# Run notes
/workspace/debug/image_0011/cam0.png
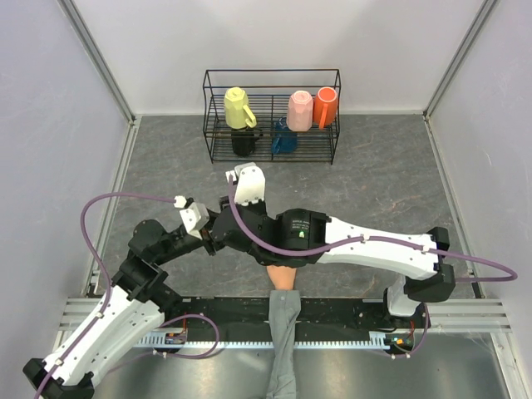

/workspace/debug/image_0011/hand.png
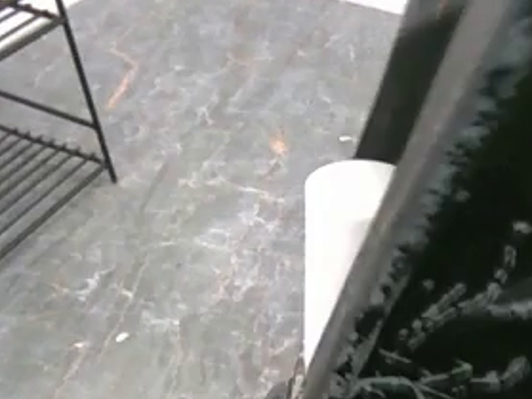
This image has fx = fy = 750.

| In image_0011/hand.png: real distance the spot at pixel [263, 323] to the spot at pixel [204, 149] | 20 centimetres. |
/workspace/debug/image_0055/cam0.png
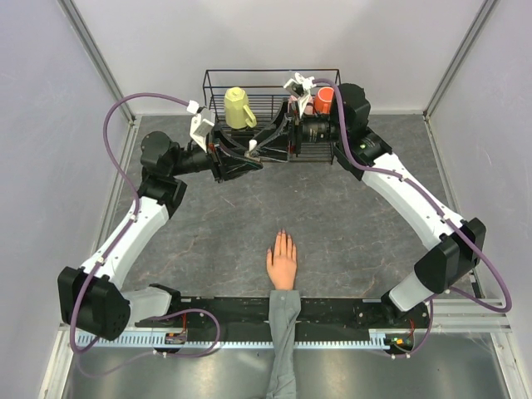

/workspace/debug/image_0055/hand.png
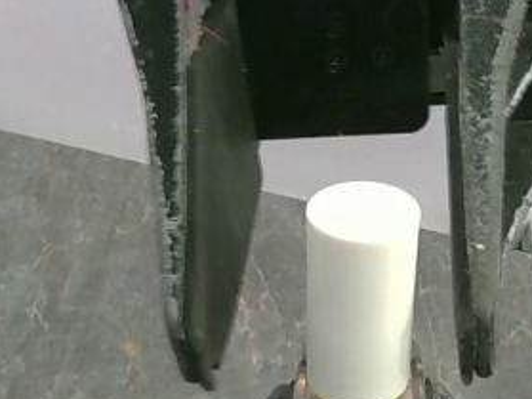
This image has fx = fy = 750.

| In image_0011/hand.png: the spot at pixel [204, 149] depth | 66 centimetres. |
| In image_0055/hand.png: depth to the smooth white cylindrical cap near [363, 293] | 10 centimetres. |
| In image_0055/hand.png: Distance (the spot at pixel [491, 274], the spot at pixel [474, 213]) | 1 centimetre. |
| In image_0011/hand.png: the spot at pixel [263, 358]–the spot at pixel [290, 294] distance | 6 centimetres. |
